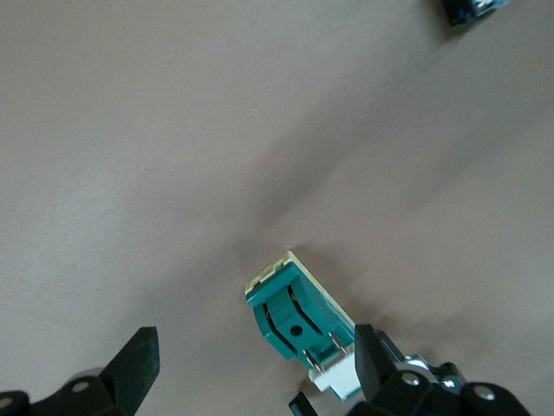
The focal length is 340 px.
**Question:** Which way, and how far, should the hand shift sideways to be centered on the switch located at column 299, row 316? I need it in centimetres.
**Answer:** Something like 2.4 cm to the right.

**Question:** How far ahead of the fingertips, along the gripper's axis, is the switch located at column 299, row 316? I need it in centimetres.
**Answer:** 4.9 cm along the approach axis.

